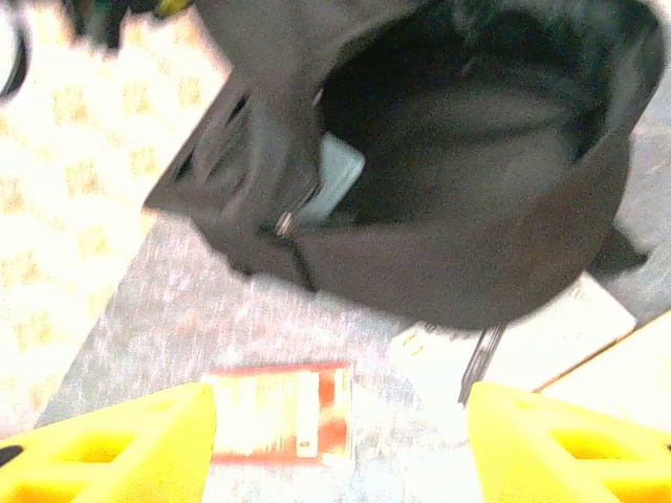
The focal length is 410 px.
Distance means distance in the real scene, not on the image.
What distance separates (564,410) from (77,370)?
2.025 feet

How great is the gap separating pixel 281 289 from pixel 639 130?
36.8cm

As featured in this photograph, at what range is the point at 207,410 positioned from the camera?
0.291 ft

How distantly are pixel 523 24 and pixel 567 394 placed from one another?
0.947 feet

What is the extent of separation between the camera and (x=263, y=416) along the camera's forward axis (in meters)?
0.384

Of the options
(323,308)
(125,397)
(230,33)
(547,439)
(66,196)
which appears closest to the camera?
(547,439)

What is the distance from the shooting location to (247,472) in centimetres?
37.1

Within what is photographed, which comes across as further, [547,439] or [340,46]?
[340,46]

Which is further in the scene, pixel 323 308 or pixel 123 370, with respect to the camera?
pixel 123 370

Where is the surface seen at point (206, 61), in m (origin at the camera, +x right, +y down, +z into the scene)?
(-0.225, -0.314, 0.684)

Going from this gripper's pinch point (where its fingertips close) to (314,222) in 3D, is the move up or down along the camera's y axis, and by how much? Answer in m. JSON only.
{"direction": "up", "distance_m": 0.054}

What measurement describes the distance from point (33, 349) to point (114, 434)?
633mm

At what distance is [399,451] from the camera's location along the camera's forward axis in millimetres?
324

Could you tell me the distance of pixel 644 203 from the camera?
32.5 centimetres

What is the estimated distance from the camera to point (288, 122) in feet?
0.769

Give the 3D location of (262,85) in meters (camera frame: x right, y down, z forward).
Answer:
(-0.041, -0.086, 0.216)

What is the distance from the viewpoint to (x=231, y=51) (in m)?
0.208

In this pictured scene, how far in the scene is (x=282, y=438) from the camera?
14.47 inches

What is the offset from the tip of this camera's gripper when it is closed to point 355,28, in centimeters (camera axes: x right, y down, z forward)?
(1.0, -16.9, 15.6)

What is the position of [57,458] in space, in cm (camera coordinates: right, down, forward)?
(-4.4, 3.3, 6.3)

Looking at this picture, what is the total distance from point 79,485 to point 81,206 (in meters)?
0.620

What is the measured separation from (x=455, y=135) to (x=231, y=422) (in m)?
0.348

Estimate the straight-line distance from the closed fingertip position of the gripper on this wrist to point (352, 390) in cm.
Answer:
28.4

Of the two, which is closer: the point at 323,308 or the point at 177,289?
the point at 323,308

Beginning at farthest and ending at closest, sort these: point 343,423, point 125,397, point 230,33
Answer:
point 125,397 → point 343,423 → point 230,33

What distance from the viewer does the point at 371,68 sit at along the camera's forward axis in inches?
15.84

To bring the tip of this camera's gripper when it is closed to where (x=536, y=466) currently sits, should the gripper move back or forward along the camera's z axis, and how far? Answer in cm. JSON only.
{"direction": "back", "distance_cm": 3.1}
